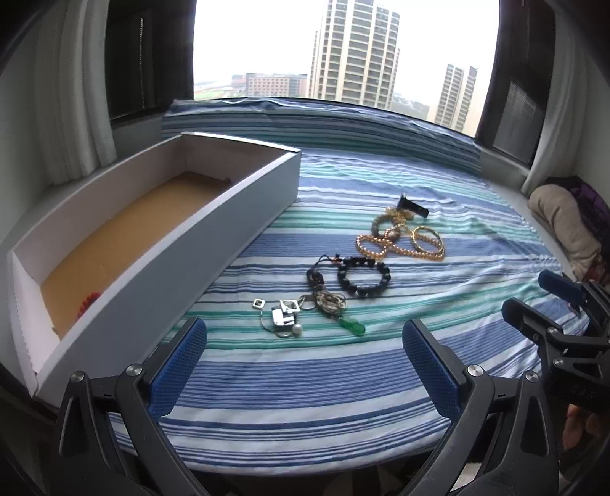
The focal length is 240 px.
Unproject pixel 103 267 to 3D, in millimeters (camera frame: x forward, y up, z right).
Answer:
(278, -23, -323)

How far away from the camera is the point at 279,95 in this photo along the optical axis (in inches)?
28.99

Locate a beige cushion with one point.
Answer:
(564, 228)

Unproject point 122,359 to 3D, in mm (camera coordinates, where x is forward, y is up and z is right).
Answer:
(165, -106, -181)

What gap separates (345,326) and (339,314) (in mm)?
17

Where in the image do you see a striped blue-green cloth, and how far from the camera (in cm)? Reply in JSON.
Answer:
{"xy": [324, 381], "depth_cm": 21.5}

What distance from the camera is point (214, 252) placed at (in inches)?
10.71

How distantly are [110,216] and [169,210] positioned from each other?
0.145 metres

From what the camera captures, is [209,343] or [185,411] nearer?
[185,411]

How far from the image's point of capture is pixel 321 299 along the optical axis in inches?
11.23

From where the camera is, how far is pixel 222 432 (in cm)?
16.3

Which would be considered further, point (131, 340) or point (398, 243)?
point (398, 243)

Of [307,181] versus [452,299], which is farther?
[307,181]

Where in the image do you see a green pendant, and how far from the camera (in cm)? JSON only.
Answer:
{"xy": [352, 326], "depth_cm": 26.2}

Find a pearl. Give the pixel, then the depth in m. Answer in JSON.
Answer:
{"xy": [297, 329], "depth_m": 0.252}

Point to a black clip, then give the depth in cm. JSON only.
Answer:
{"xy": [413, 206], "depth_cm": 43.1}

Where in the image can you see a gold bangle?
(426, 238)

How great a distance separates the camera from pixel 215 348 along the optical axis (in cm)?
22.7

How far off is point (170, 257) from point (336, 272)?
214 mm

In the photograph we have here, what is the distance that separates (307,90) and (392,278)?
0.772 metres

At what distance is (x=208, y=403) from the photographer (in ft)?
0.601

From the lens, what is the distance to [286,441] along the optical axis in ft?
0.543

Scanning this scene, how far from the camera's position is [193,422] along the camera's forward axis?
0.539ft
